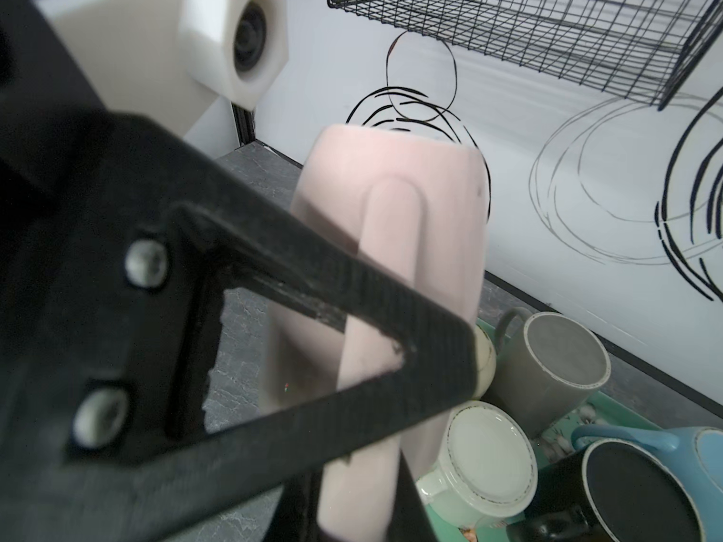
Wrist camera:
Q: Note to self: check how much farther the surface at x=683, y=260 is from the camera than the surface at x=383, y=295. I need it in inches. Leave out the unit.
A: 12.6
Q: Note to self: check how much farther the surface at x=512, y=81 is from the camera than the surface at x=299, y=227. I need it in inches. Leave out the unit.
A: 13.5
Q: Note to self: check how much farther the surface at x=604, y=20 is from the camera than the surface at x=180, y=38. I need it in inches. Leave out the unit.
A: 9.3
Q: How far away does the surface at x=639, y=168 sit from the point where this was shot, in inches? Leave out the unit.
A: 14.5
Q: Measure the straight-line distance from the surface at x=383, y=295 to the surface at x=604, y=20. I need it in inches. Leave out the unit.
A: 16.2
